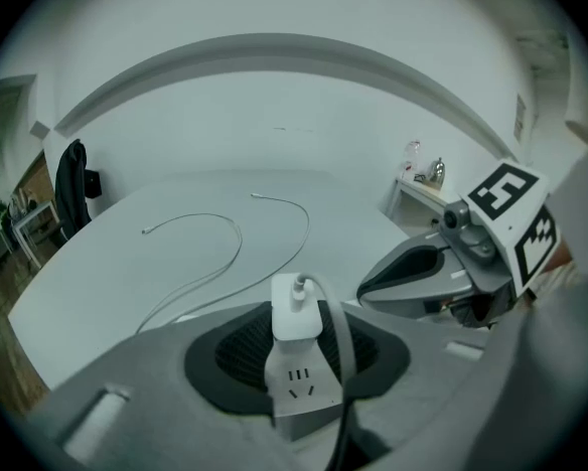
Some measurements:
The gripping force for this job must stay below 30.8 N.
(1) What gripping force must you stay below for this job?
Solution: 30.8 N
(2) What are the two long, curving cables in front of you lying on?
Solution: The two cables are lying on the white table.
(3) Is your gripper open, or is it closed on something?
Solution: Closed on something
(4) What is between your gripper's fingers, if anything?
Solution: A white power strip
(5) Say the depth of the charger at pixel x=297, y=309. Use inches. Just the number.
Solution: 3.7
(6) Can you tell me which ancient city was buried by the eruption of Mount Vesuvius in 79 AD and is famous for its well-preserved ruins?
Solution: The Roman city of Pompeii was buried by that eruption.
(7) Need the farther of the surface at x=317, y=230 and the surface at x=190, y=187 from the camera.
Solution: surface at x=190, y=187
(8) Estimate depth: the surface at x=355, y=252. Use inches. Just the number.
Solution: 10.9
